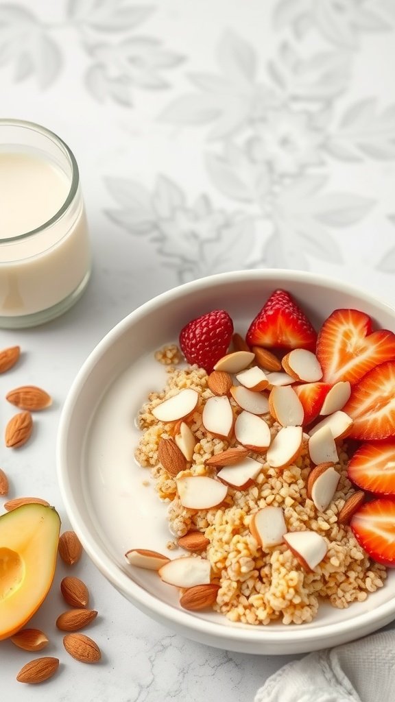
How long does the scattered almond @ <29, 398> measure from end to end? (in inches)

~0.9 inches

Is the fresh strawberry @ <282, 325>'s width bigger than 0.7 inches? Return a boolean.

true

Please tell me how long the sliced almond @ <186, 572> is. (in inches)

~0.9 inches

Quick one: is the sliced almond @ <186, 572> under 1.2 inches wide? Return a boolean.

true

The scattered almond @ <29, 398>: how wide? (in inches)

~0.5 inches

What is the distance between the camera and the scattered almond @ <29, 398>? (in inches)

~25.9 inches

